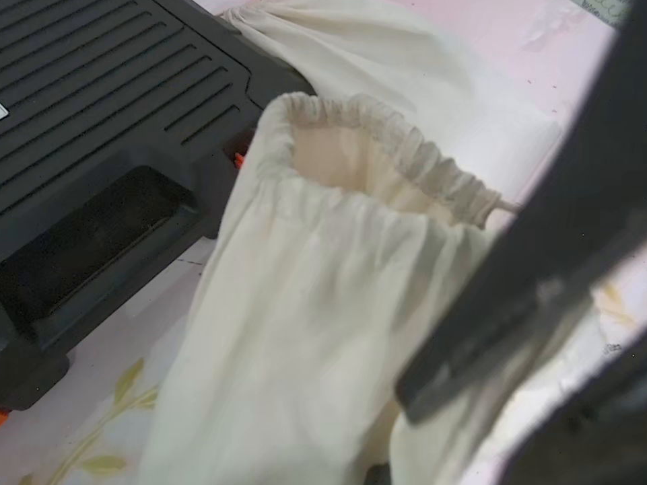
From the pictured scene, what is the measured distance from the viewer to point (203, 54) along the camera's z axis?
364 mm

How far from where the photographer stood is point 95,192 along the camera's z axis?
31.4 cm

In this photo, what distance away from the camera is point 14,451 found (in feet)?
1.024

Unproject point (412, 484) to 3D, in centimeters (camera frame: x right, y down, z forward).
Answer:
(1.5, 3.6, 7.2)

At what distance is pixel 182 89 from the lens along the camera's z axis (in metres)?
0.346

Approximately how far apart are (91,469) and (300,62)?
29.9 cm

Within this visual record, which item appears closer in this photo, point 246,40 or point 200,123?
point 200,123

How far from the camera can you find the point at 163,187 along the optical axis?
12.85 inches

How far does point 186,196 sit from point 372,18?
0.645 ft

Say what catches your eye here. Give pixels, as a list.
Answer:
- bag [305,317]

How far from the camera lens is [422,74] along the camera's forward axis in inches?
13.10

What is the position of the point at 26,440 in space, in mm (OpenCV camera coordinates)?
(-177, 114, 314)

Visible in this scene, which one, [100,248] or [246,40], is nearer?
[100,248]

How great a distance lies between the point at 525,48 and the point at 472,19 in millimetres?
71

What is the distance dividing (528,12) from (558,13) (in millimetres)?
40

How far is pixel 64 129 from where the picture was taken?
32.9 centimetres

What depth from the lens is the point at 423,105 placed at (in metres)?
0.319
